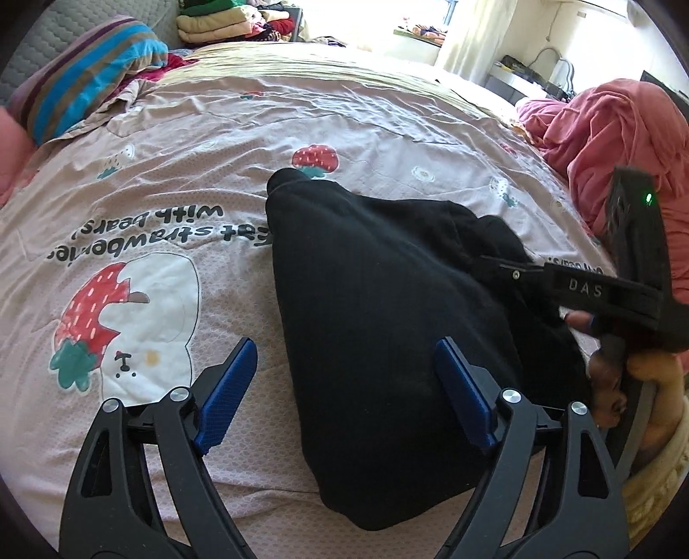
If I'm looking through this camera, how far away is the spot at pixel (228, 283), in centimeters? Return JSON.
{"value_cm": 19.0}
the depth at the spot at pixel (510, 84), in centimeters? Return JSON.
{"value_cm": 175.9}
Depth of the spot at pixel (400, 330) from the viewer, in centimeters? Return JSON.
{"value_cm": 12.8}
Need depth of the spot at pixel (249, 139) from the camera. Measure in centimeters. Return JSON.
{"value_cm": 30.0}
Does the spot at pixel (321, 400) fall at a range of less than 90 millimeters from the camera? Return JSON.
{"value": false}
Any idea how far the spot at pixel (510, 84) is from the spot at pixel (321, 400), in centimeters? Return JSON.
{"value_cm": 307.0}
